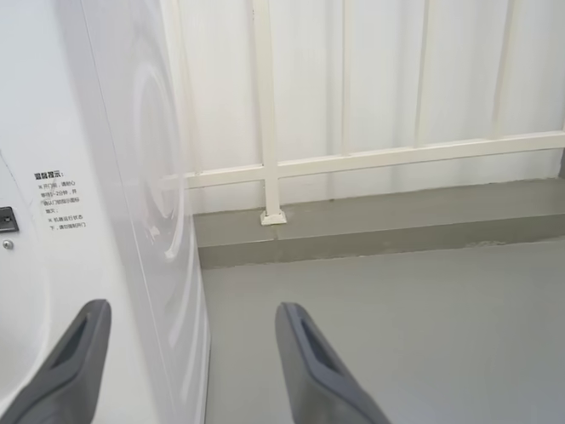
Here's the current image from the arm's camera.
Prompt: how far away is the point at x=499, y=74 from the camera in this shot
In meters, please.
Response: 1.170

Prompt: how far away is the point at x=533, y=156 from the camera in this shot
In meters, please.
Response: 1.325

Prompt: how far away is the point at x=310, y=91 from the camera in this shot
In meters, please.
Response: 1.111

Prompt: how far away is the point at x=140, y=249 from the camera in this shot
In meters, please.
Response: 0.369

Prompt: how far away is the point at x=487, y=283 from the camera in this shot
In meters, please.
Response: 0.999

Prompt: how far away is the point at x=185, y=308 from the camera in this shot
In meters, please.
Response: 0.565

